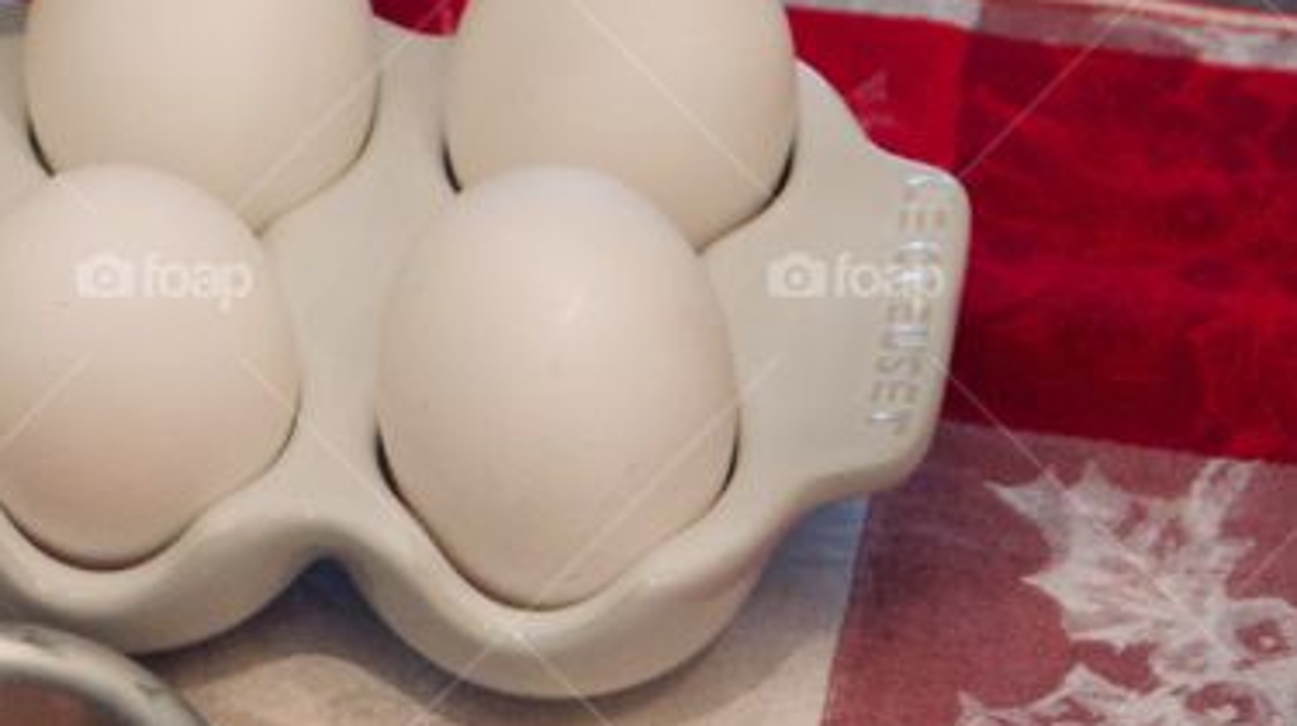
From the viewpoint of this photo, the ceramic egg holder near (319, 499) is 851 mm away.
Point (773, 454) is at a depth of 855 mm.
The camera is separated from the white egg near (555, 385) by 835 mm.
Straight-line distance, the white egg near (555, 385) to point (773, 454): 35 mm.
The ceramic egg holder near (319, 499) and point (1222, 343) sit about 124 mm from each other.
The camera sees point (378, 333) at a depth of 860 mm.
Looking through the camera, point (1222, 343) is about 895 mm away.
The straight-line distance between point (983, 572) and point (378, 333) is 80 mm.
